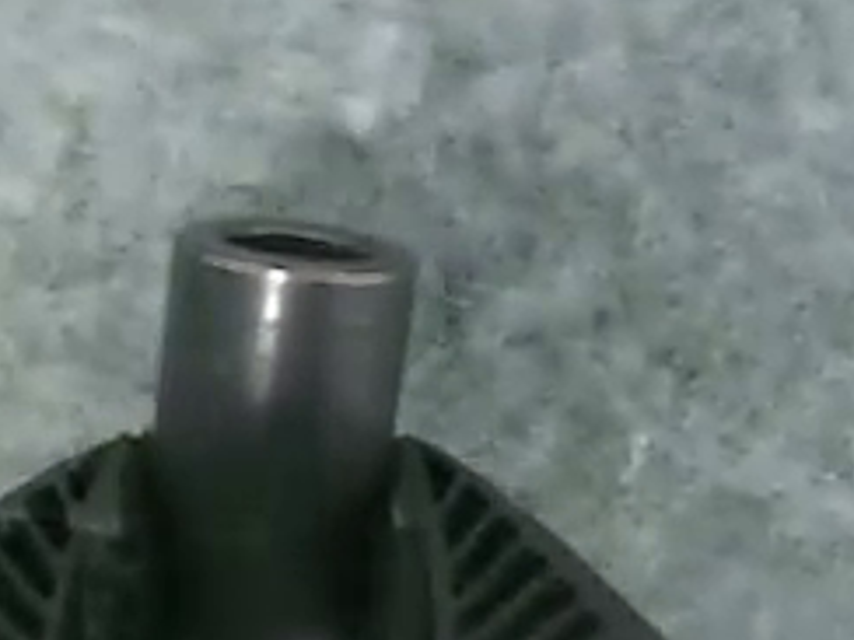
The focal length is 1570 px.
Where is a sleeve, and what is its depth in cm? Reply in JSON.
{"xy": [281, 393], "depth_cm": 12.0}
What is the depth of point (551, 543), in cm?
11.3
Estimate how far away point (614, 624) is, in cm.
10.5
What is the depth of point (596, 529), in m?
0.149
